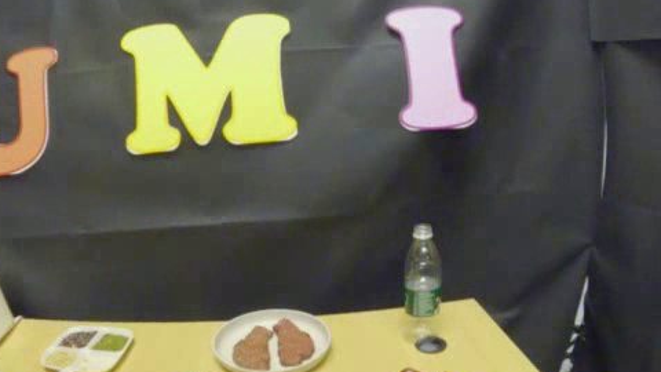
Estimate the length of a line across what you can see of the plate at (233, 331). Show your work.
Actual size ≈ 20.5 cm
Edges: (212, 344), (331, 344)
Size in pixels = 331 − 212 = 119 px
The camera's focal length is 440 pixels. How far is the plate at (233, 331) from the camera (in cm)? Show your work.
Distance = focal length × actual size ÷ size in pixels = 440 × 20.5 ÷ 119 = 75.8 cm
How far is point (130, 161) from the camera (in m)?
0.863
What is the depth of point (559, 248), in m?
0.994
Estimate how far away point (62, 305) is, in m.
0.890
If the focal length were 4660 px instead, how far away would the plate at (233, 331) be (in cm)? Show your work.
Distance = focal length × actual size ÷ size in pixels = 4660 × 20.5 ÷ 119 = 802.8 cm
